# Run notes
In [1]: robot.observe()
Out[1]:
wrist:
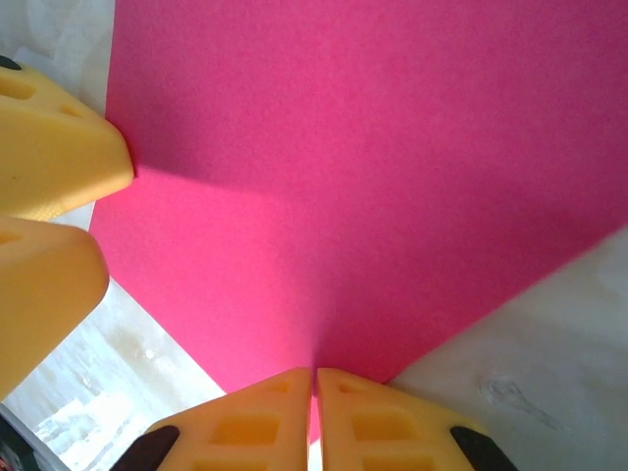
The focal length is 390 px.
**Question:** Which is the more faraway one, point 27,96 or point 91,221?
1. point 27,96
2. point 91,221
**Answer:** 2

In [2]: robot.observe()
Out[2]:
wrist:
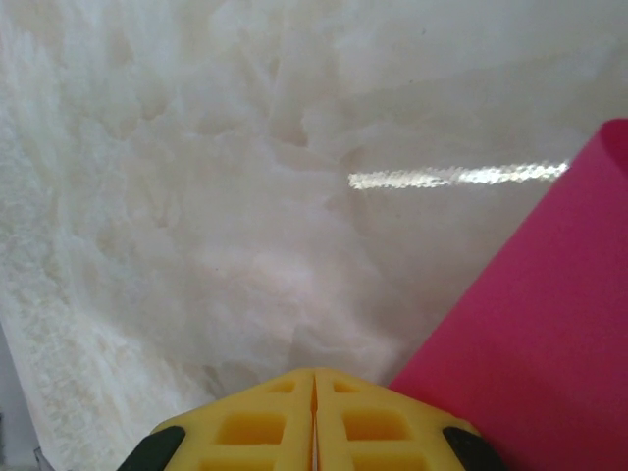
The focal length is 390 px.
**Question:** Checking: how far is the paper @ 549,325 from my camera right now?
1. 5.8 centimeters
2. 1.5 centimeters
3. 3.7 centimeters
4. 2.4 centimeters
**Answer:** 1

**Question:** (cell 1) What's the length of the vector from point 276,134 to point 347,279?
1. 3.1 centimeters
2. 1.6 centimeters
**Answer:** 1

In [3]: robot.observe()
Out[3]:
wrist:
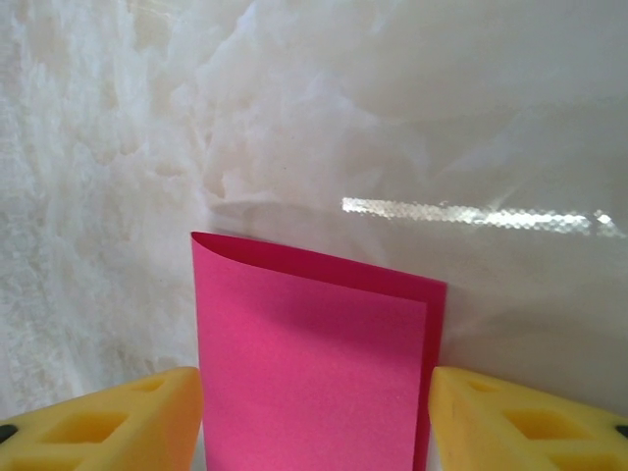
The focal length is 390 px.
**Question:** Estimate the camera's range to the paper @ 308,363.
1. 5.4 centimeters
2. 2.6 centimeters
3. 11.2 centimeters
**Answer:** 3

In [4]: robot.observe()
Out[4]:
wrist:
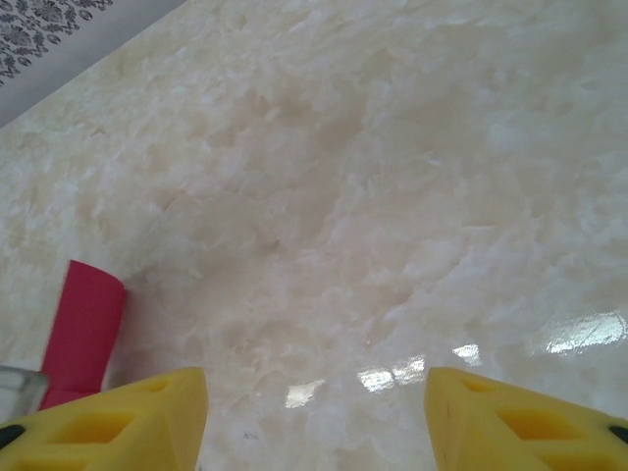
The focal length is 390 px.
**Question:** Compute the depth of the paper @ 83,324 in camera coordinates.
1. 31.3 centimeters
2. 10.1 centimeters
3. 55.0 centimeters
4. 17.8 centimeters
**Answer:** 1

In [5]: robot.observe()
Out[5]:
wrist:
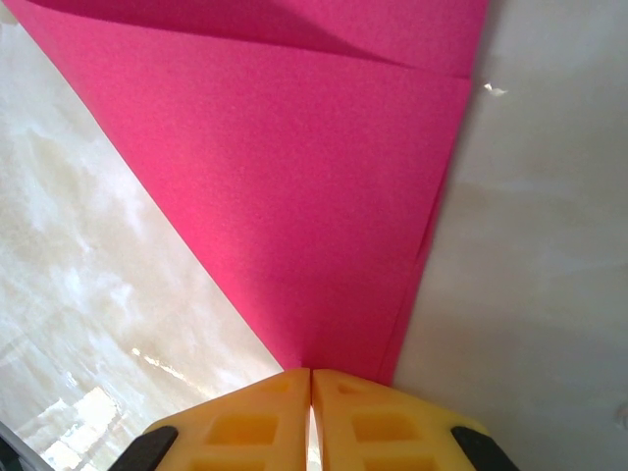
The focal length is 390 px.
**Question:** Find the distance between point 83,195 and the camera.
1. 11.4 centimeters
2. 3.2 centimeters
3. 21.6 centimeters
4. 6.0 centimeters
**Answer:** 1

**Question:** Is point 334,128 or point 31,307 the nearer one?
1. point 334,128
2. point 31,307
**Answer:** 1

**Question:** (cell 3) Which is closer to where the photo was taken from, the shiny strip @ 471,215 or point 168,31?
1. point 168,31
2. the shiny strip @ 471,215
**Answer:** 2

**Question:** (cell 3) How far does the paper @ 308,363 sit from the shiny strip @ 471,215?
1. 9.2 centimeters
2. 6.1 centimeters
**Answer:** 2

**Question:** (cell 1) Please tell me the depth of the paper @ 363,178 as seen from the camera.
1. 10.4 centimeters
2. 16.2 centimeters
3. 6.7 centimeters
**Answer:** 3

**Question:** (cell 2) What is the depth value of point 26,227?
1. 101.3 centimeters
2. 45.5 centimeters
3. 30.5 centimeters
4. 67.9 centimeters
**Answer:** 3

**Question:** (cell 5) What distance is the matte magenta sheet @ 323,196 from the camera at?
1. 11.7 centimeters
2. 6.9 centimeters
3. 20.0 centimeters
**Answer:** 2

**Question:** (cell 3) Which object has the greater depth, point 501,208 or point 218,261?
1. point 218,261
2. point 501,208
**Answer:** 1

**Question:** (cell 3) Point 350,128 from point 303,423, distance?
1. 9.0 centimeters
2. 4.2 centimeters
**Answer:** 1

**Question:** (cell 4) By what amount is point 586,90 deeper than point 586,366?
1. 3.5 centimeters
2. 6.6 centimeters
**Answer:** 1

